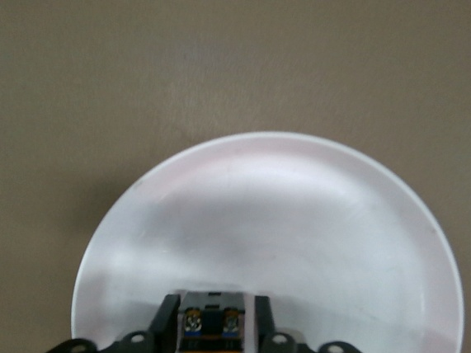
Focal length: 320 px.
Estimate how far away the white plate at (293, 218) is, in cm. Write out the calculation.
True size ≈ 16.9 cm
Edges: (100, 226), (459, 279)
Size in pixels = √((459 − 100)² + (279 − 226)²) = 363 px
Depth = focal length × true size / size in pixels = 320 × 16.9 / 363 = 14.9 cm
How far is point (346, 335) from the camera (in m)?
0.17
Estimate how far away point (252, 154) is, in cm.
15.3
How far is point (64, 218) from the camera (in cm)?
16.5
